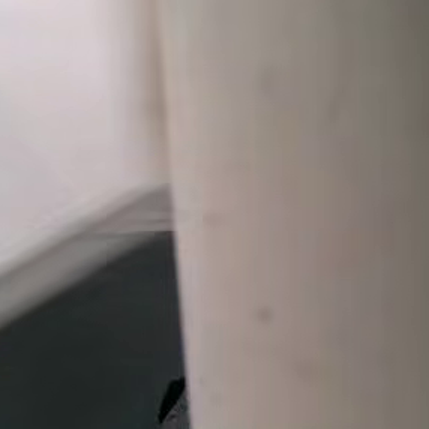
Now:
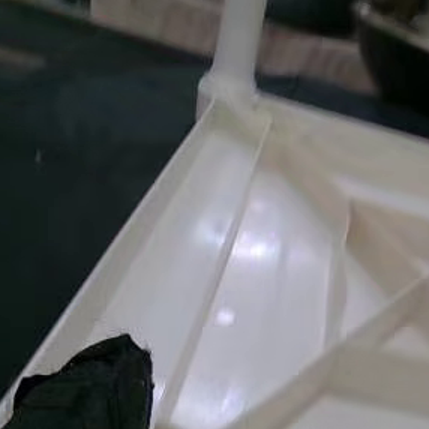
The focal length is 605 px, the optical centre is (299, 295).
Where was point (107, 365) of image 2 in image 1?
on the gripper
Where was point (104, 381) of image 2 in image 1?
on the gripper
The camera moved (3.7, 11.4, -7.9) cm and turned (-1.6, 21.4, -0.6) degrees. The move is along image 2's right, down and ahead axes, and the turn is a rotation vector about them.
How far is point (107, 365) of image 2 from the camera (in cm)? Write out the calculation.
Match in image 1: it moves with the camera, so can't triangulate
Estimated depth ≈ 8.9 cm
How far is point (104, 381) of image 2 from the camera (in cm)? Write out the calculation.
Match in image 1: it moves with the camera, so can't triangulate
Estimated depth ≈ 8.4 cm
